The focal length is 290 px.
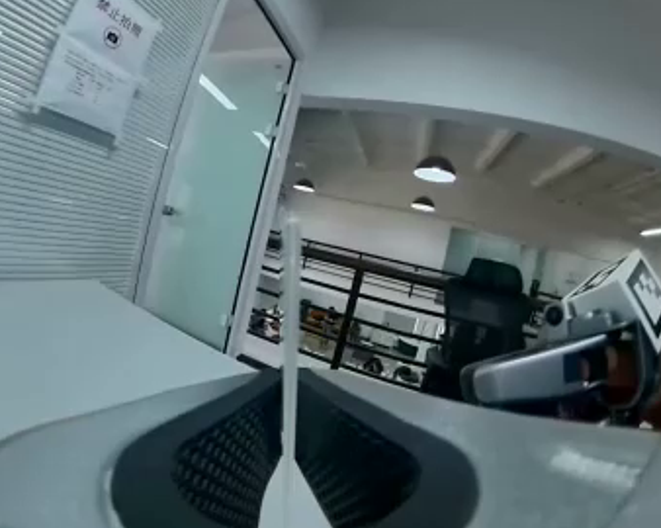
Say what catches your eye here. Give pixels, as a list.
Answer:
- card (286, 396)

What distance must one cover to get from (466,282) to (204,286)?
1.713 m

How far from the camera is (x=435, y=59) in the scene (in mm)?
1787

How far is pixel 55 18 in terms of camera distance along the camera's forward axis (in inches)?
17.18

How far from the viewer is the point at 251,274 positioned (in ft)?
6.703

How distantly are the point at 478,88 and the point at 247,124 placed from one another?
157.5 centimetres

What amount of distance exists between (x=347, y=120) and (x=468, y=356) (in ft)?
14.777

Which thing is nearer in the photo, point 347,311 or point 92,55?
point 92,55

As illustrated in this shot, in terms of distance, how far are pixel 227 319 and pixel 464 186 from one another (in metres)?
5.218

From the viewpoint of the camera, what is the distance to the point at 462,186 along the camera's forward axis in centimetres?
552.2

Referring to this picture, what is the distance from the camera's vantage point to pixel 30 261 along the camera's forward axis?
0.619m

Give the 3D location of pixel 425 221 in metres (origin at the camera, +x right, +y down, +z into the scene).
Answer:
(1.795, -0.766, 5.469)

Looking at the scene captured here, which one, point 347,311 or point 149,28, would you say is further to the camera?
point 347,311

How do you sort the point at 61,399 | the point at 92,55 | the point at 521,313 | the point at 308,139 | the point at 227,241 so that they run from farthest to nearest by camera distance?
1. the point at 308,139
2. the point at 227,241
3. the point at 521,313
4. the point at 92,55
5. the point at 61,399

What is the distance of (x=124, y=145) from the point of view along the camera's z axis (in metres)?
0.835

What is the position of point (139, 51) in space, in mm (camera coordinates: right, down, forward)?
(-653, -733, 736)

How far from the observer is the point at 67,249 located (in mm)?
738

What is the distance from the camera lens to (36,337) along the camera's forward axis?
0.418 meters
